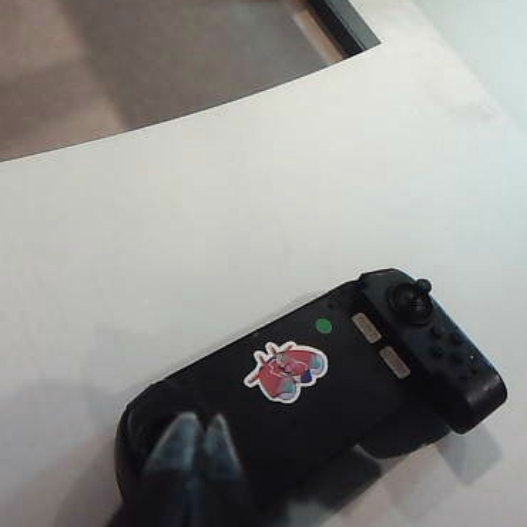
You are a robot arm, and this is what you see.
Tell me the width of the cartoon sticker in the real world. I need it in centimeters. Just the number. 3.6
Tell me the distance from the camera to the cartoon sticker. I need it in centimeters. Just the number. 36.7
